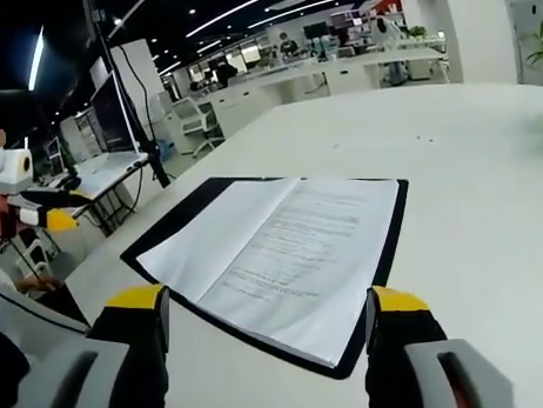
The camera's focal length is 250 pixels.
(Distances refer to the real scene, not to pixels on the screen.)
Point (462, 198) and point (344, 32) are 4999 mm apart.
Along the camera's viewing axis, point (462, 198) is 288 mm out.
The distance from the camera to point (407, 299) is 74 mm.
